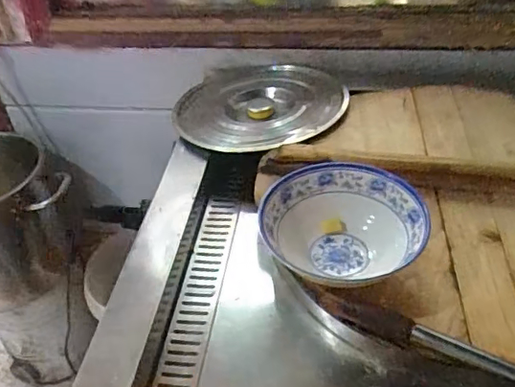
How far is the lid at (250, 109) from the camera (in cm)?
99.9
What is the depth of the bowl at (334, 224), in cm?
65.9
